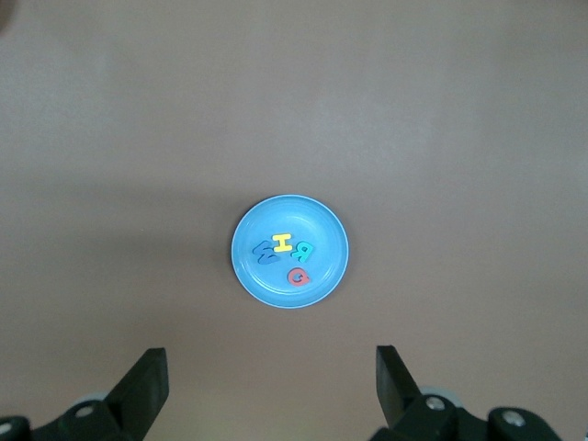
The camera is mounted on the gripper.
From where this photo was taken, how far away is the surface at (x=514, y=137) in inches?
23.5
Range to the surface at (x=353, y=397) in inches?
26.4
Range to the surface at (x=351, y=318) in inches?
25.4
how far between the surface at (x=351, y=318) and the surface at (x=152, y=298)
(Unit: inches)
14.1
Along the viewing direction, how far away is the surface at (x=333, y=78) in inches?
22.7
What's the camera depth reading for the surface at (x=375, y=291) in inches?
25.1
